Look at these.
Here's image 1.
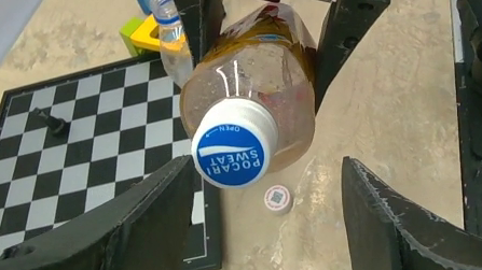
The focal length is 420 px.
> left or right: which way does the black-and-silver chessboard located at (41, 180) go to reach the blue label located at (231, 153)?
right
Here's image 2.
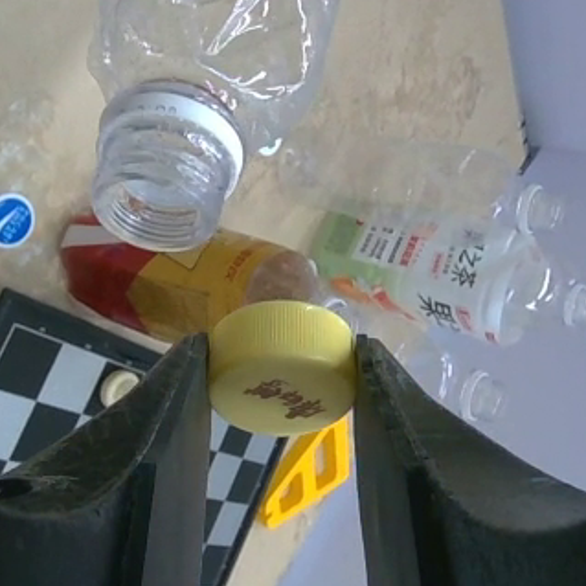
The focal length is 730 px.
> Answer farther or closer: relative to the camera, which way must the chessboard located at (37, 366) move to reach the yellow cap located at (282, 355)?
closer
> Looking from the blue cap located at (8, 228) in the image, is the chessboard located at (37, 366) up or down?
down
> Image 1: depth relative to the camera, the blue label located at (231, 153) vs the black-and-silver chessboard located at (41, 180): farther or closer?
closer
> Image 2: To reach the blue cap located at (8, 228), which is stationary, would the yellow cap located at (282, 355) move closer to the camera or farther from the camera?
farther
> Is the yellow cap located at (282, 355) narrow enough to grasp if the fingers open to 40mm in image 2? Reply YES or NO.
YES
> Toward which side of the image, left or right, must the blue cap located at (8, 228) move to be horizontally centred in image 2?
right
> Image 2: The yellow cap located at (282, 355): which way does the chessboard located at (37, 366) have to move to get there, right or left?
right
